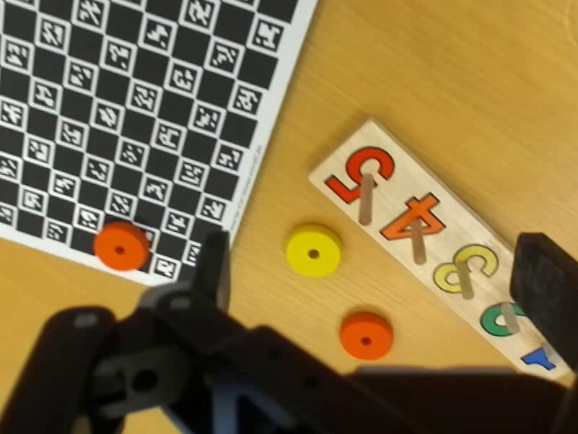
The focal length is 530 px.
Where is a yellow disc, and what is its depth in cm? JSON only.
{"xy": [313, 251], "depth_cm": 35.3}
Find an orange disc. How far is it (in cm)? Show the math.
Position in the image: (365, 336)
Edge pixels: (339, 331), (393, 339)
Span in the image = √((393 − 339)² + (339 − 331)²) = 55 px
Actual span ≈ 3.7 cm
Distance from the camera = focal length × actual span ÷ span in the image = 530 × 3.7 ÷ 55 = 35.7 cm
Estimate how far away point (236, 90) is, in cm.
30.9
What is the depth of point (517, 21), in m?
0.27
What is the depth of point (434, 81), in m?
0.29
